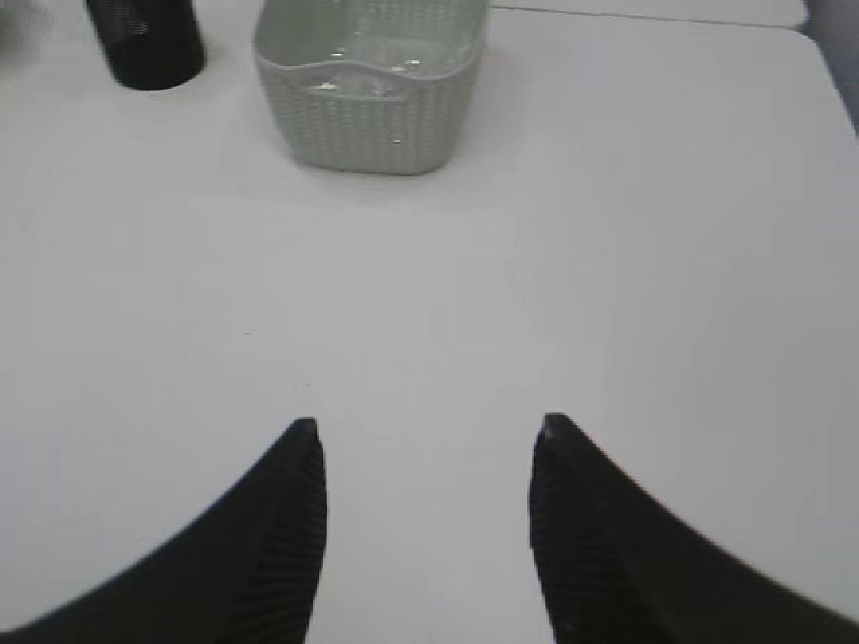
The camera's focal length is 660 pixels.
To reach the basket at <369, 128>, the hand has to go left.
The forward distance from the fingertips along the gripper's pointing direction to the basket at <369, 128> is 35.0 centimeters.
